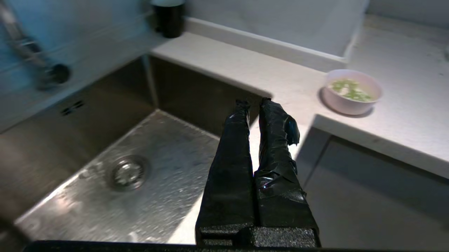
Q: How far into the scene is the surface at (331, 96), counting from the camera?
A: Maybe 18.7 in.
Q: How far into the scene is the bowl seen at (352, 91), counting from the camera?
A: Maybe 19.5 in.
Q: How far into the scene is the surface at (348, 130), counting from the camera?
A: Maybe 18.4 in.
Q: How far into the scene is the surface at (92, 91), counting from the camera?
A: Maybe 21.5 in.
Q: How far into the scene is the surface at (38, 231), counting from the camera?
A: Maybe 19.1 in.
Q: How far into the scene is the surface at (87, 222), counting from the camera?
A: Maybe 20.0 in.
